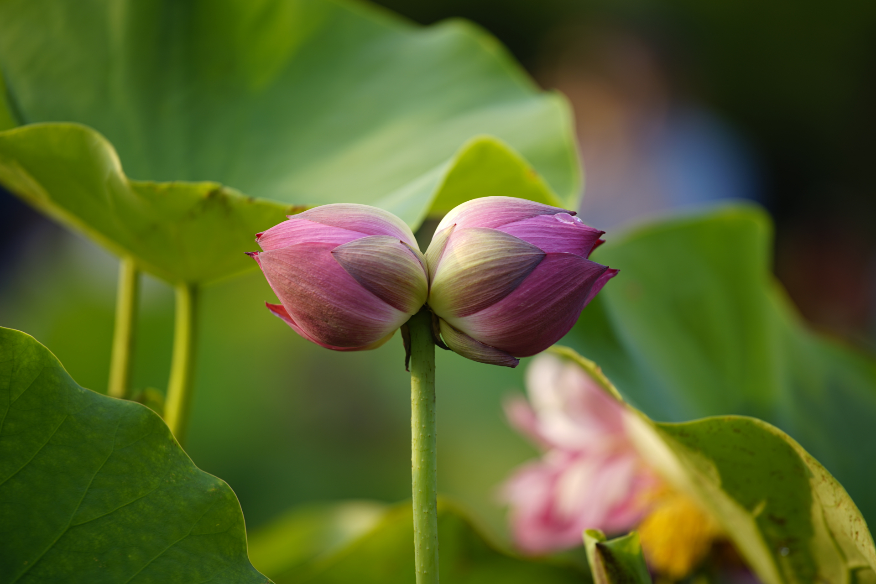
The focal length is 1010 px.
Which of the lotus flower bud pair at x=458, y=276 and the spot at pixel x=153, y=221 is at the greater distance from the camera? It's the spot at pixel x=153, y=221.
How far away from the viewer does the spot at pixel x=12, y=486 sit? Depth: 47.7 cm.
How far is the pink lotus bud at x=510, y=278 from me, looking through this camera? Roughly 44.2 cm from the viewpoint.
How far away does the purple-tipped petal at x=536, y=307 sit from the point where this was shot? Its depth is about 44.7 cm.
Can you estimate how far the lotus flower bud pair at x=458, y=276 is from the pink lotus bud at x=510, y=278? That's roughly 2.3 cm.
